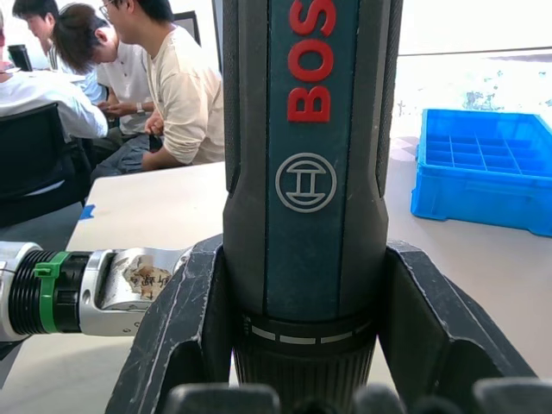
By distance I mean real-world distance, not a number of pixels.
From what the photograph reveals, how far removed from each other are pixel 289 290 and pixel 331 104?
0.04 m

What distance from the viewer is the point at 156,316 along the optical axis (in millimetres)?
62

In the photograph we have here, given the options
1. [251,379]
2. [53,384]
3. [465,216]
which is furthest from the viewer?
[465,216]

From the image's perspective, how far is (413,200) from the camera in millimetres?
467

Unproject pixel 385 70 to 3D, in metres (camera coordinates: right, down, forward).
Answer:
(0.021, -0.026, 0.063)

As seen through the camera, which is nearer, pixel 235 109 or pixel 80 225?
pixel 235 109

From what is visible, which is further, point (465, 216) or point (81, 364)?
point (465, 216)

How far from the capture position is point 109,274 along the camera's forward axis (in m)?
0.23

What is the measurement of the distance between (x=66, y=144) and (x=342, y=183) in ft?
4.72

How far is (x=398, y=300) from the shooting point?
70 millimetres

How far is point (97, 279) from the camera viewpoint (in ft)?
0.71

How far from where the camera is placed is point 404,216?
18.28 inches

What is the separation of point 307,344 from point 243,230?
0.094 ft

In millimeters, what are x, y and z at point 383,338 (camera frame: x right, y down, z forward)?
(25, 31, 80)

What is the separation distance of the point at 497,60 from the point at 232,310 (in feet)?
3.23

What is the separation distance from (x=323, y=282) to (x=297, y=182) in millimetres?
22

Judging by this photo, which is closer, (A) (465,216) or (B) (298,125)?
(B) (298,125)

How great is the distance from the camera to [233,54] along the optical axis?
64 millimetres

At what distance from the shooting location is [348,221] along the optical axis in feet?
0.22

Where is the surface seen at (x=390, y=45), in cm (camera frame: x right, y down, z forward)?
(2.2, -3.1, 6.3)

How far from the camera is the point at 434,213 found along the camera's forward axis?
1.504ft

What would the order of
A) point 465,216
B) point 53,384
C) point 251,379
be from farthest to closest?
point 465,216, point 53,384, point 251,379

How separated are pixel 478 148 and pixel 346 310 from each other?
608 millimetres
